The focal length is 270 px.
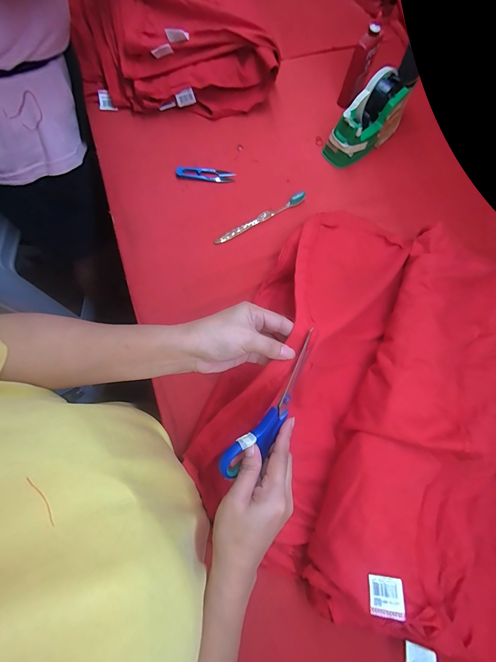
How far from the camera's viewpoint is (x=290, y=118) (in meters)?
0.52

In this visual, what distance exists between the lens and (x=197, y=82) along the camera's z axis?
1.588 ft

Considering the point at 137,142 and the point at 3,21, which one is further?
the point at 137,142

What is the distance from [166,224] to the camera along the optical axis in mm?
469

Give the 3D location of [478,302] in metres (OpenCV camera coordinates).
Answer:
(0.323, -0.040, 0.383)

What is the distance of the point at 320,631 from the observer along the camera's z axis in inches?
13.89

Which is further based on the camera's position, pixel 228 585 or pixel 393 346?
pixel 393 346

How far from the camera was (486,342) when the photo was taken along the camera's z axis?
14.62 inches

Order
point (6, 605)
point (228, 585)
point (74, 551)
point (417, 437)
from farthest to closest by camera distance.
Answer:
point (417, 437)
point (228, 585)
point (74, 551)
point (6, 605)

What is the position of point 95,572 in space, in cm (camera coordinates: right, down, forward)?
(-9.3, 14.7, 16.6)

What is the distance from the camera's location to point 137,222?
1.528 ft

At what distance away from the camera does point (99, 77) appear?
0.51 metres

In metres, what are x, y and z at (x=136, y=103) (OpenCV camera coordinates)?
(-0.207, -0.422, 0.506)

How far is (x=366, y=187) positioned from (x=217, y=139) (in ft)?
0.97

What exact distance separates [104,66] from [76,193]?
0.23 metres

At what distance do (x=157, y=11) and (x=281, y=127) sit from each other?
0.28 meters

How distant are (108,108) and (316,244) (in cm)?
48.4

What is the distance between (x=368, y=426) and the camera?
346 mm

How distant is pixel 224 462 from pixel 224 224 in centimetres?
37.6

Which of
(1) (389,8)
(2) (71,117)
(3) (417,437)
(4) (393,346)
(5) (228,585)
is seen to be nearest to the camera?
(5) (228,585)

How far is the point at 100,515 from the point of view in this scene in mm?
190

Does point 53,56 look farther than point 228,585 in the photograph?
Yes

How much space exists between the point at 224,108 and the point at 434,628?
795 millimetres
